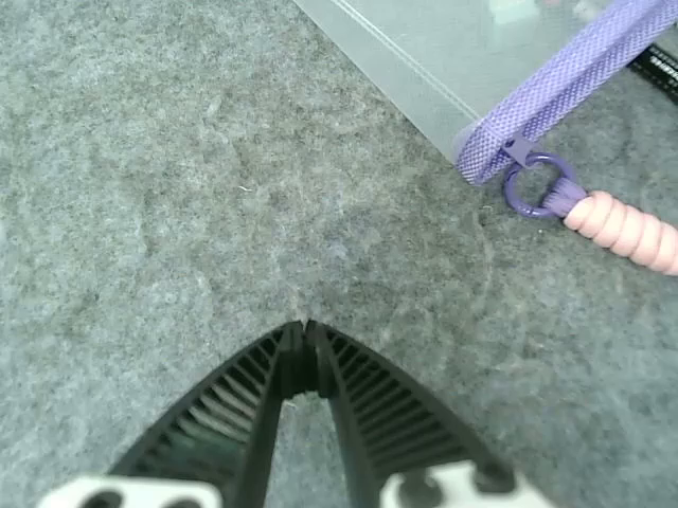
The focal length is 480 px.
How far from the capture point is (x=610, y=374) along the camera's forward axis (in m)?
0.159

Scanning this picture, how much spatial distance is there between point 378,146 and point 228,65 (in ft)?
0.202

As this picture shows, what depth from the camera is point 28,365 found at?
0.513 ft

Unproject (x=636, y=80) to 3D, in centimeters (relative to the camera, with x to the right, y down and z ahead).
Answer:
(11.1, -6.1, 17.4)

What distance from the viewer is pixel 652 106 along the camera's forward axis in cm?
17.3

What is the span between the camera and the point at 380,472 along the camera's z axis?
0.080 m

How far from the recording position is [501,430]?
0.156 m

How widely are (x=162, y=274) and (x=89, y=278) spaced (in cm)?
2.4

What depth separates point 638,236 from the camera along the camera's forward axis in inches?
6.16

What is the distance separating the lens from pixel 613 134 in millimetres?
170

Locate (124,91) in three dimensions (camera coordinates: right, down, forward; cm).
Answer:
(-7.2, -5.6, 17.1)

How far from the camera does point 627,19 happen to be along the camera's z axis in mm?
162

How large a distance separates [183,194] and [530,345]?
12.7 centimetres

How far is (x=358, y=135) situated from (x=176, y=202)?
2.66 inches

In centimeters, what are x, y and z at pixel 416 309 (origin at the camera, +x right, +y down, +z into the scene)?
(2.9, 2.0, 16.1)

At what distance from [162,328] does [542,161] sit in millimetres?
141

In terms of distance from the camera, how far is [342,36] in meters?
0.177
